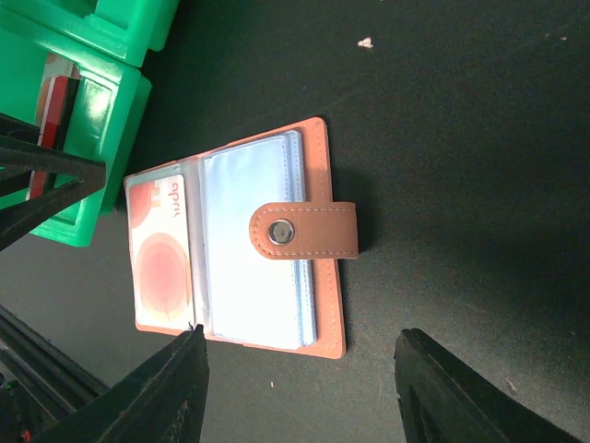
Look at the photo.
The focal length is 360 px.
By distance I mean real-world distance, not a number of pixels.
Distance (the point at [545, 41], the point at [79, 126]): 21.9 centimeters
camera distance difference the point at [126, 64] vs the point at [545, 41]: 7.7 centimeters
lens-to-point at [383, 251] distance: 14.3 centimeters
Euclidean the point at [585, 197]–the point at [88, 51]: 22.2 centimeters
